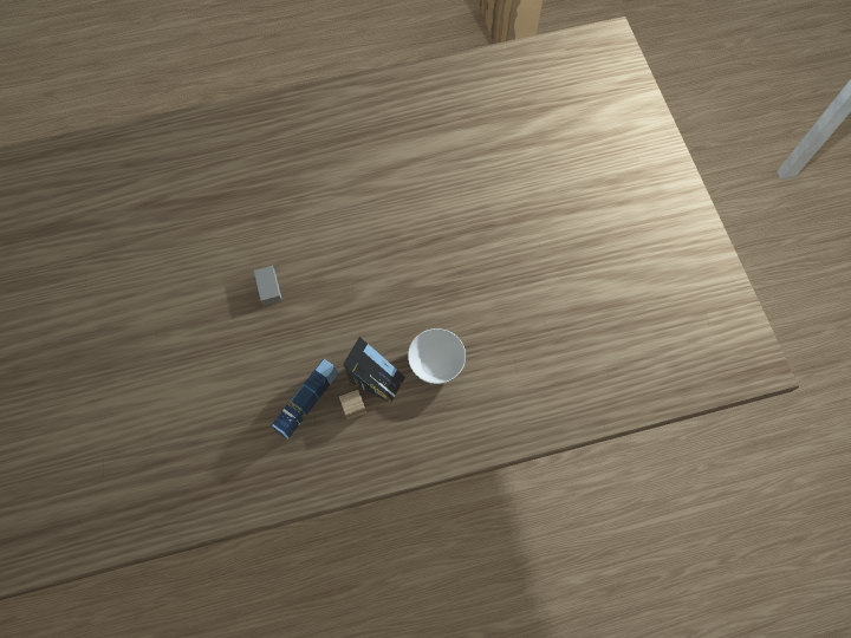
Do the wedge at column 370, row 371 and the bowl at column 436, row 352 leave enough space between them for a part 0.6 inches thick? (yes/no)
Yes
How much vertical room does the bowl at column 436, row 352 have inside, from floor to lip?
1.2 inches
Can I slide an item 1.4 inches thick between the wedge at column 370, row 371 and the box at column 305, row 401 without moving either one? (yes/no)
No
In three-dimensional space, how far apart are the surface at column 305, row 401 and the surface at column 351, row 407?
2.6 inches
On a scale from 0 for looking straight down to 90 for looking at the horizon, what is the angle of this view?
22°
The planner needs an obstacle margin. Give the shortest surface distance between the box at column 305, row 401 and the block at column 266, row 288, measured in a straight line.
5.2 inches
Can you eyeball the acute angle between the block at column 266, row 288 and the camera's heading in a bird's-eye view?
16°
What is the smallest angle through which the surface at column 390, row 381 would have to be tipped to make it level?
51°
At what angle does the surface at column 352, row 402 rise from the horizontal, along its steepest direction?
0°
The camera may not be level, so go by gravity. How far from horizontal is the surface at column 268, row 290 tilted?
0°
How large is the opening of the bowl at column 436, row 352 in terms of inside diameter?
3.3 inches
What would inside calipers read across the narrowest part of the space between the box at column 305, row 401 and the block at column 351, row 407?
1.2 inches
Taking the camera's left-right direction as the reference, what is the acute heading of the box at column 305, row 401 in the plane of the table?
55°
